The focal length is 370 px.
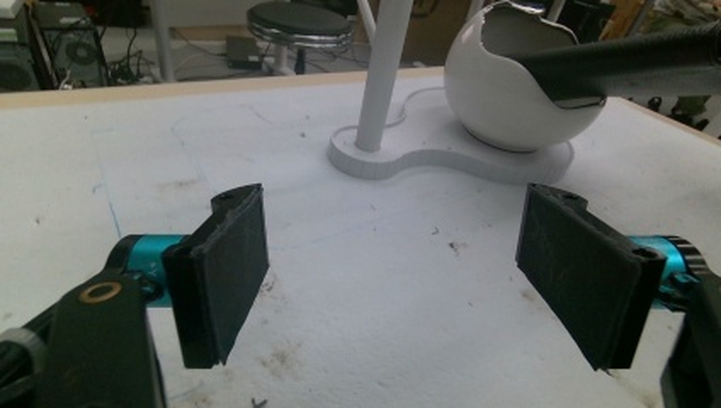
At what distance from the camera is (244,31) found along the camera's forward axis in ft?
7.202

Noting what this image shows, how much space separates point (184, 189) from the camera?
0.234 metres

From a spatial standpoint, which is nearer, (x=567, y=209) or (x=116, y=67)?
(x=567, y=209)

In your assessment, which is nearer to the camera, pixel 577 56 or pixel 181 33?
pixel 577 56

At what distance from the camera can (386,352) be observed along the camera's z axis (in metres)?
0.170

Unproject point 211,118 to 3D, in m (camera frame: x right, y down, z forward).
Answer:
(-0.125, -0.072, 0.309)

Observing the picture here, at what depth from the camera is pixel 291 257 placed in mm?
205

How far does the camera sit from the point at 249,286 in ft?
0.304

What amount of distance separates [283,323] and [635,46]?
0.248m

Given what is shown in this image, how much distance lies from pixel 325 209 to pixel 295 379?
11.3cm

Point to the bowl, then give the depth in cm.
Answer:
[500, 94], 27.8 cm

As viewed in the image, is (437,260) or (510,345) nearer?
(510,345)

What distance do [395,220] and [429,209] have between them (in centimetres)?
3.0

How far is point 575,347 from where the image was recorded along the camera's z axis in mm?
191

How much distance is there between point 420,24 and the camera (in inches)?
98.50

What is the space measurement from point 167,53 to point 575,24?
3757mm

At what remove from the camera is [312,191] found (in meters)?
0.256

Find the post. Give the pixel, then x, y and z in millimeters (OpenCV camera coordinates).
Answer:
(383, 77), at (15, -86, 251)

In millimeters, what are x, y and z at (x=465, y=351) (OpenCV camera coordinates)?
(50, 71, 178)
